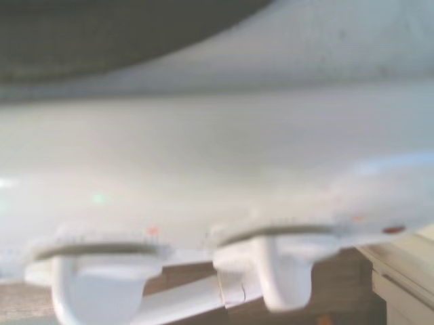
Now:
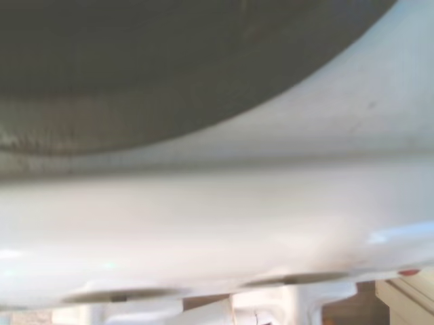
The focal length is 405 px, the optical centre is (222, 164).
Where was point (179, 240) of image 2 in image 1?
[146, 172]
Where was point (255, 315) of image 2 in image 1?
[243, 289]
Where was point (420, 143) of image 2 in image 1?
[398, 74]
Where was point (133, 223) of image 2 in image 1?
[96, 152]
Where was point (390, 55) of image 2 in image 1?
out of view
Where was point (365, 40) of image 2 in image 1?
out of view
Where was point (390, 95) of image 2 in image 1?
[366, 24]
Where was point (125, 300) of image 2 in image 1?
[98, 254]
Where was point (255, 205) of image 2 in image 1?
[225, 135]
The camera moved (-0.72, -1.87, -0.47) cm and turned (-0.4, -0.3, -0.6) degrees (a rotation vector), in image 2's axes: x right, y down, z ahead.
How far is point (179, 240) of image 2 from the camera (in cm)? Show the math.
In image 1: (146, 172)
Lens distortion: small
Corrected for the turn = (146, 172) rotated by (0.4, 0.3, 0.6) degrees = (148, 168)
Parallax in y = 168 - 240 = -72 px
Pixels from centre = 168 - 164 = 4 px
Depth = (focal length × move down - pixels from centre × move ahead) / parallax = (405 × (-1.87) - 4 × (-0.47)) / (-72) = (-757.35 - (-1.88)) / (-72) = -755.47 / (-72) = 10.5 cm
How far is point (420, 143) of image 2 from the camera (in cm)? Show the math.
In image 1: (398, 74)
Lens distortion: small
Corrected for the turn = (398, 74) rotated by (0.4, 0.3, 0.6) degrees = (402, 73)
Parallax in y = 73 - 143 = -70 px
Pixels from centre = 73 - 164 = -91 px
Depth = (focal length × move down - pixels from centre × move ahead) / parallax = (405 × (-1.87) - (-91) × (-0.47)) / (-70) = (-757.35 - 42.77) / (-70) = -800.12 / (-70) = 11.4 cm
